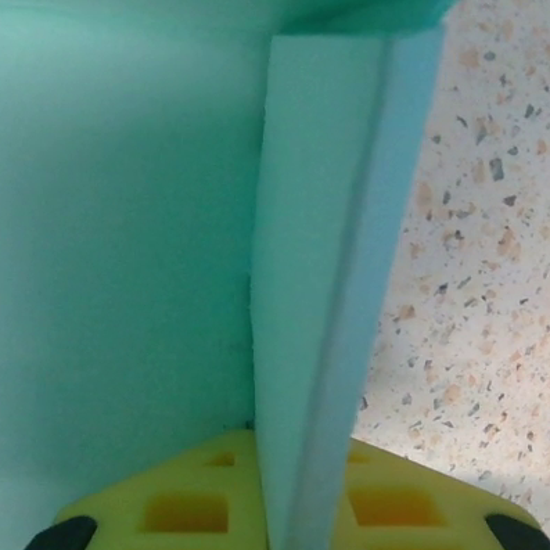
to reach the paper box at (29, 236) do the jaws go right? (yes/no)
No
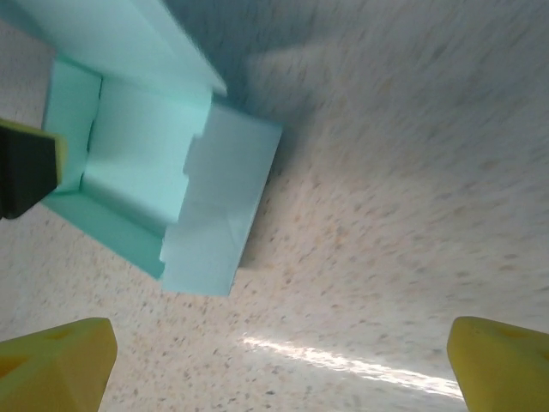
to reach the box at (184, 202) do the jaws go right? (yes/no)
No
